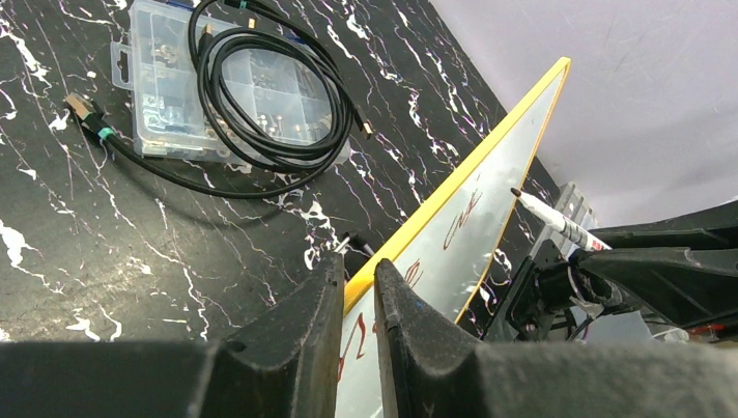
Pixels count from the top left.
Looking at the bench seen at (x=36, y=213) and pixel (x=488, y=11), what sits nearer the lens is the bench seen at (x=36, y=213).
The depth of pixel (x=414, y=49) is 70 cm.
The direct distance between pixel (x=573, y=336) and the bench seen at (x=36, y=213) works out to 55 cm.
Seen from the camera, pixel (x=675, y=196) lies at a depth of 76 cm.
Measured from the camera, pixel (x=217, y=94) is 37 cm away.
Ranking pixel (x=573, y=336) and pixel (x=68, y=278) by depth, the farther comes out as pixel (x=573, y=336).
